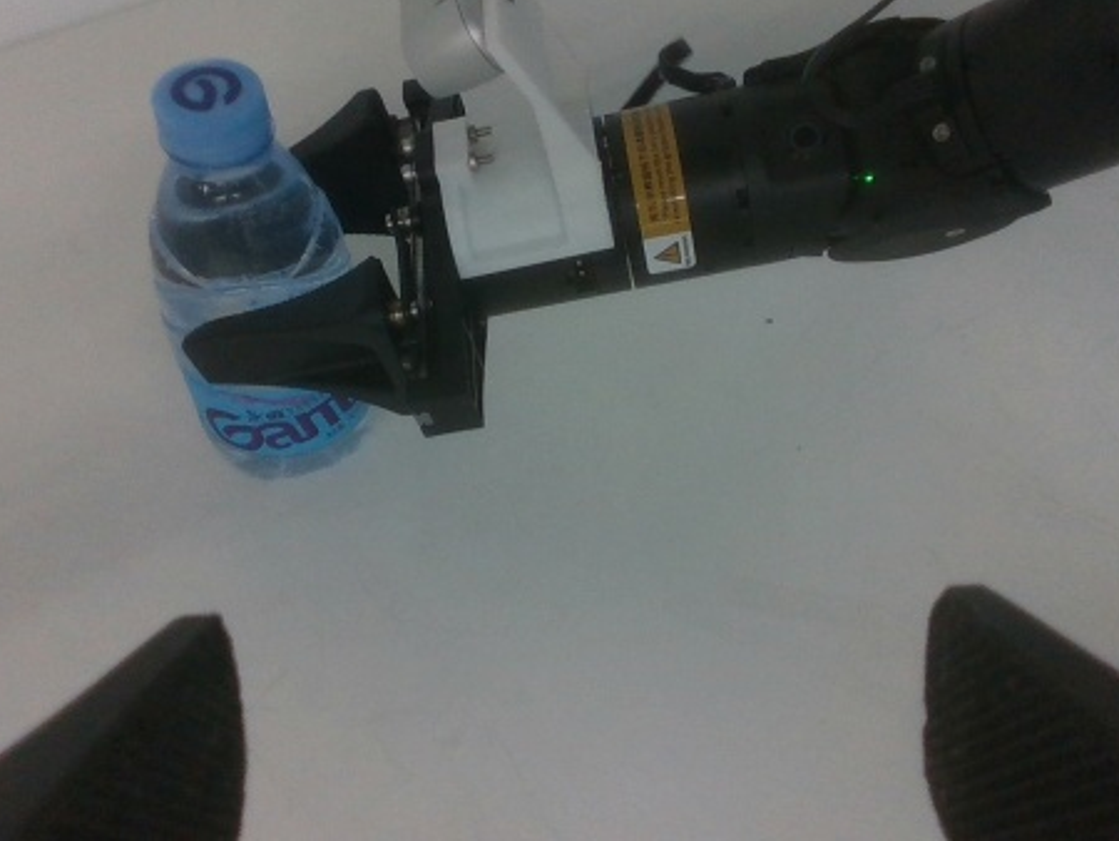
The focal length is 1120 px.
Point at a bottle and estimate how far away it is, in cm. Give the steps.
Position in the image: (254, 292)
Endpoints: (156, 274), (348, 249)
Span in pixels = sqrt((348 - 156)**2 + (274 - 249)**2) = 194 px
Real span ~ 5.8 cm
Distance = focal length * real span / span in pixels = 1120 * 5.8 / 194 = 33.5 cm
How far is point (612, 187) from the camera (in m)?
0.32
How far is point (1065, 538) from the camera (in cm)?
45.1
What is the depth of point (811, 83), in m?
0.31
